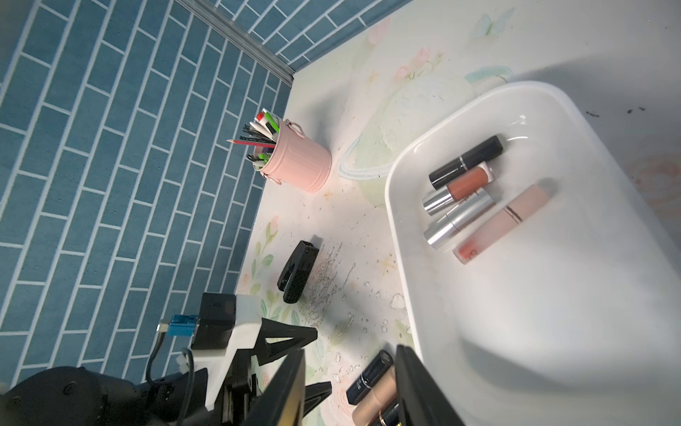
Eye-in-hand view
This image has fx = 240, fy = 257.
- Looking at the fingertips, which is closer: the beige lipstick tube at (381, 394) or the pink pen cup?
- The beige lipstick tube is the closer one.
